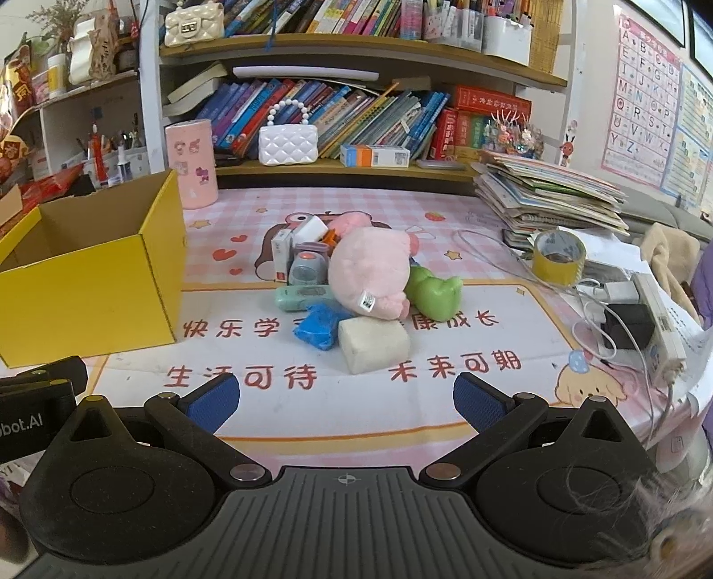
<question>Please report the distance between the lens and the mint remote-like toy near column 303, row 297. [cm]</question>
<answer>That's 32.9 cm.</answer>
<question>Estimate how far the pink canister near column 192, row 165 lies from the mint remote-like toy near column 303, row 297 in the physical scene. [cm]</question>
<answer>It's about 37.3 cm.</answer>
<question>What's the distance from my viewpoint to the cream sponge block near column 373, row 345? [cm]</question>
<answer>It's 26.7 cm away.</answer>
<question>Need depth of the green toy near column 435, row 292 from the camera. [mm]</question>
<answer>About 315 mm.</answer>
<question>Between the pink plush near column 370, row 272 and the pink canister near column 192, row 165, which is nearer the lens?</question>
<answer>the pink plush</answer>
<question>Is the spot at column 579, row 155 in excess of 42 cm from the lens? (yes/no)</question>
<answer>yes</answer>
